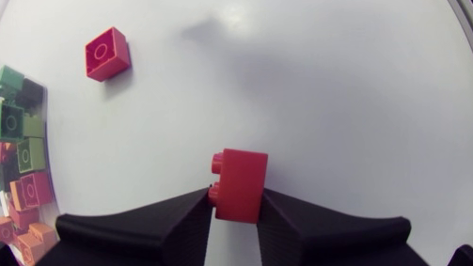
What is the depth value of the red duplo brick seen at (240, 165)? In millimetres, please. 89 mm.
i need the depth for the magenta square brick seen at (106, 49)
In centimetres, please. 13.3 cm.
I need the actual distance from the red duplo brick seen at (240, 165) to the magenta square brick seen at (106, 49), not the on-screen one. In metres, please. 0.134 m.
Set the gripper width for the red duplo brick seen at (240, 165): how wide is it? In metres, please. 0.020 m.
